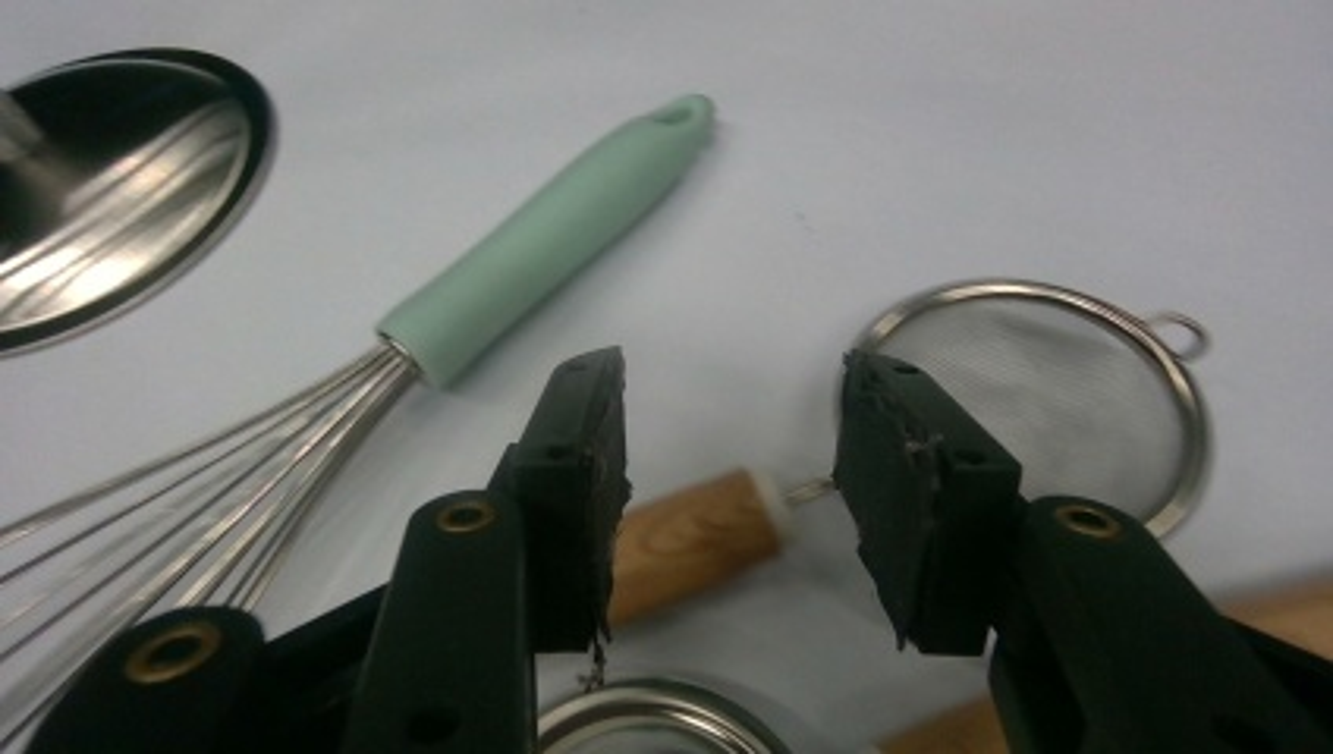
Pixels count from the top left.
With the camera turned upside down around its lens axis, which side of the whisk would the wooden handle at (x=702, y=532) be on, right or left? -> Left.
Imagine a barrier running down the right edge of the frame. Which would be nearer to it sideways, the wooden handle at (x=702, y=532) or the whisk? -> The wooden handle.
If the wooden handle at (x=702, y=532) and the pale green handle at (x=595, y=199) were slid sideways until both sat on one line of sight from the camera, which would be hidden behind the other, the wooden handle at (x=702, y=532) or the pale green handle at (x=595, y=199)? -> The pale green handle.
